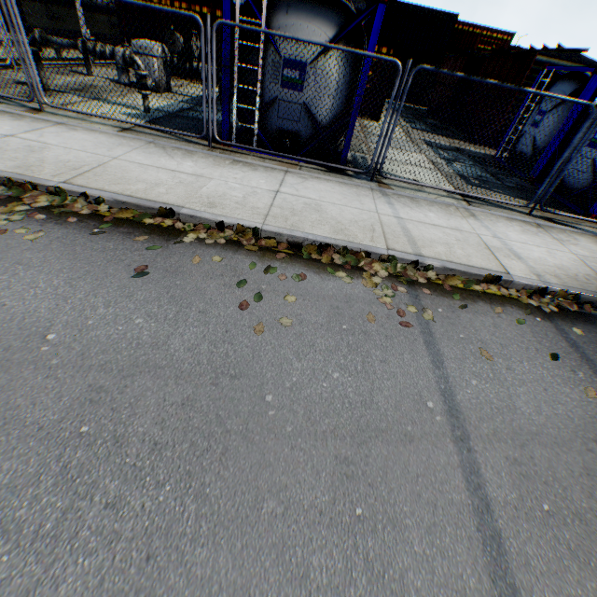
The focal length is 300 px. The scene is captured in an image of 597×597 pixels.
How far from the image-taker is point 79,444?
1.97 m

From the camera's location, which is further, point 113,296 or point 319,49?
point 319,49

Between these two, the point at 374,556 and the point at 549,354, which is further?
the point at 549,354

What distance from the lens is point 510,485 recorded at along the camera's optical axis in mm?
2248

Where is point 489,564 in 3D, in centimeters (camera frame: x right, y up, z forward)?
(118, -165, 185)

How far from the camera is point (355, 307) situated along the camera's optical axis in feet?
11.7

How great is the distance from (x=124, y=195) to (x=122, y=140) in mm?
2755

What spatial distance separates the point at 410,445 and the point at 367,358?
0.86m

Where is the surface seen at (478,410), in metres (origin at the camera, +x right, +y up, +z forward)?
(1.65, -1.02, 2.72)

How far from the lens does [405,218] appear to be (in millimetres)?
5465

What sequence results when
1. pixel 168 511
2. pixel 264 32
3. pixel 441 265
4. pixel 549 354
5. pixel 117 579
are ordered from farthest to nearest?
pixel 264 32
pixel 441 265
pixel 549 354
pixel 168 511
pixel 117 579

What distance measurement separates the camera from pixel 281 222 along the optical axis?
14.8 feet

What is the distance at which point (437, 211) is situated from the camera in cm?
608

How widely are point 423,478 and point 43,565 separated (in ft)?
7.57

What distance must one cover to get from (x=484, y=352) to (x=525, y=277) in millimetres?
1996

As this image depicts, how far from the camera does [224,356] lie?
2.70 m

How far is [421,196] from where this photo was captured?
6652 mm

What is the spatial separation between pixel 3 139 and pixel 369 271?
21.6 feet

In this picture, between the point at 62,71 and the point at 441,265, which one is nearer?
the point at 441,265

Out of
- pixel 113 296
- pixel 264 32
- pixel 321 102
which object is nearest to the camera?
pixel 113 296

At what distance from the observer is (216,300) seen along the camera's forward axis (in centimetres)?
324

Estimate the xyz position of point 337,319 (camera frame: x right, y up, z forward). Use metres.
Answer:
(0.43, -0.24, 3.35)

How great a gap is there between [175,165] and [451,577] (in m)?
6.44
